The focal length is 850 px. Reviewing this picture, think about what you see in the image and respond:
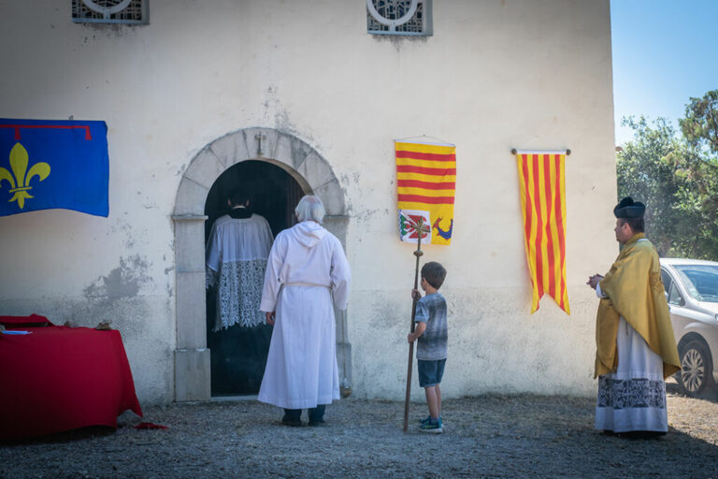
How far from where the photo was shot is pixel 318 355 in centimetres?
673

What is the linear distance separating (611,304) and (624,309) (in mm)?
129

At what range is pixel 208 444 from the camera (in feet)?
19.6

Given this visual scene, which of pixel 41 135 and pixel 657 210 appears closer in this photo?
pixel 41 135

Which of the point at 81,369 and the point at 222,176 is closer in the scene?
the point at 81,369

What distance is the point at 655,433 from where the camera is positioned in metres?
6.63

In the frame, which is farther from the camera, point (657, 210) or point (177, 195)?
point (657, 210)

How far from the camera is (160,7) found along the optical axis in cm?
802

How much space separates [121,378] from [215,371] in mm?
2389

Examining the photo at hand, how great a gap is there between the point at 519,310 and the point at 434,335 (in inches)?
111

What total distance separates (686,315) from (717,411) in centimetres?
165

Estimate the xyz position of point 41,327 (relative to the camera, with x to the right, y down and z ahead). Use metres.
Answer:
(-2.50, 0.70, 6.67)

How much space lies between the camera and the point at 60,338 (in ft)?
20.1

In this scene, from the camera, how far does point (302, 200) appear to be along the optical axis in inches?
273

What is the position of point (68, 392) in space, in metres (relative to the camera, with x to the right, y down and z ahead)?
(-2.06, 1.09, 6.01)

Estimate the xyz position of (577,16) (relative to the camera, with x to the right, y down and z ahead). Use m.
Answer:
(2.37, -2.42, 9.20)

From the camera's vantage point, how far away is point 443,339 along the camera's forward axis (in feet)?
20.9

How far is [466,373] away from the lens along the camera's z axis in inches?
344

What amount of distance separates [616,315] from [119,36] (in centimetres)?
511

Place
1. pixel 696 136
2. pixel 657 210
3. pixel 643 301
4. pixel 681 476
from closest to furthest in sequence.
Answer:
pixel 681 476, pixel 643 301, pixel 696 136, pixel 657 210

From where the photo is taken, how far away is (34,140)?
754cm

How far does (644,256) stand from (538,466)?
6.68 feet

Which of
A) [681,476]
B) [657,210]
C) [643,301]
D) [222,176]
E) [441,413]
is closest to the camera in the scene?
[681,476]
